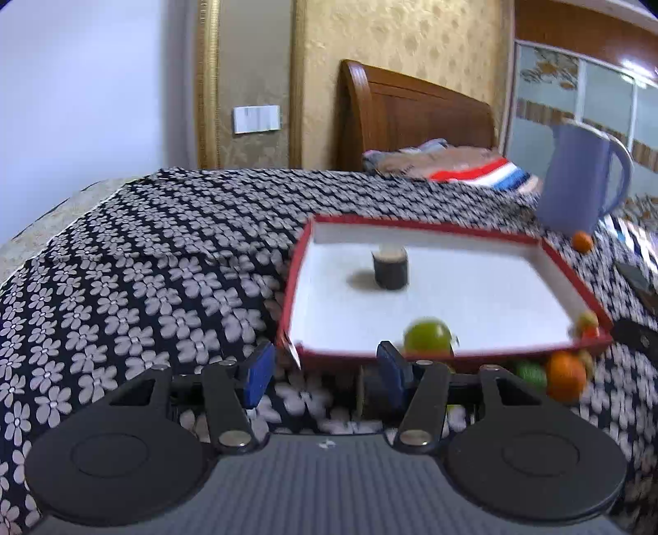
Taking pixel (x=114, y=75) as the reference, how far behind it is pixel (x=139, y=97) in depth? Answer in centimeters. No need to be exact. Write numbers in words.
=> ten centimetres
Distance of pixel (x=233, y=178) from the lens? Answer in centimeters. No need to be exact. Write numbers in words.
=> sixty centimetres
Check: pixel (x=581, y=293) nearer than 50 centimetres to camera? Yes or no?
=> yes
